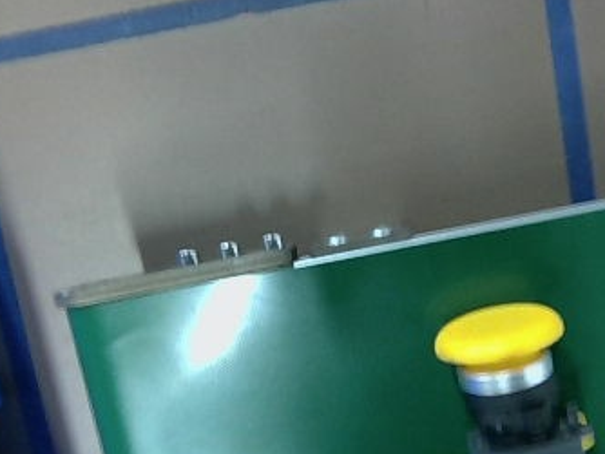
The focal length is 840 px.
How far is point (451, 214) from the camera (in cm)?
34.0
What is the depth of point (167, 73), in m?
0.333
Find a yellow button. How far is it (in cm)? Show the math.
Position in the image: (504, 335)
Opposite edges: (434, 347), (561, 326)
Size in the image = √((561 - 434)² + (347 - 326)²) = 129 px
Actual size ≈ 4.1 cm
Depth = focal length × actual size / size in the image = 840 × 4.1 / 129 = 26.7 cm
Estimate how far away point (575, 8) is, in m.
0.326
